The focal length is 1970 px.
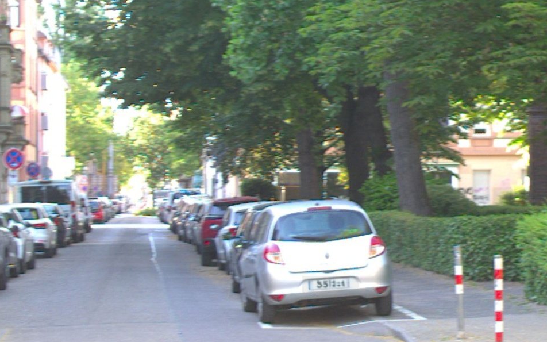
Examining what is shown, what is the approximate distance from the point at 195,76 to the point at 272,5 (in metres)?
25.8

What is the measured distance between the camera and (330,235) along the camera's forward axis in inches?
954

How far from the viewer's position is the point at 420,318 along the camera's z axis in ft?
77.9

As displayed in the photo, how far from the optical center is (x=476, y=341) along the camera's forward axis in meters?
20.5

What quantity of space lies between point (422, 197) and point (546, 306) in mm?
19091

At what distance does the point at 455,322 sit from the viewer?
22695mm

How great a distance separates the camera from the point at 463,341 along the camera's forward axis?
20.8 meters

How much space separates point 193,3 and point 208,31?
0.93 metres

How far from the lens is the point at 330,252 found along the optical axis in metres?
24.2

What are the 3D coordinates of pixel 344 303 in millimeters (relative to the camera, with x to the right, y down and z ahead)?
(895, 1657, 24741)

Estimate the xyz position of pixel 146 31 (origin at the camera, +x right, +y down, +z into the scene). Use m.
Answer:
(-3.51, -3.83, 54.72)

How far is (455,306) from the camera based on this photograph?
25.8 m

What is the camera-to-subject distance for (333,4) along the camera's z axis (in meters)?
35.5

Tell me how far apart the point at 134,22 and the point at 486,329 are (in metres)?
44.1

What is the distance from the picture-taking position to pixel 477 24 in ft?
105

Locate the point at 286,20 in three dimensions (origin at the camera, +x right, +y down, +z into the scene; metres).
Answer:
(0.25, -2.86, 37.87)
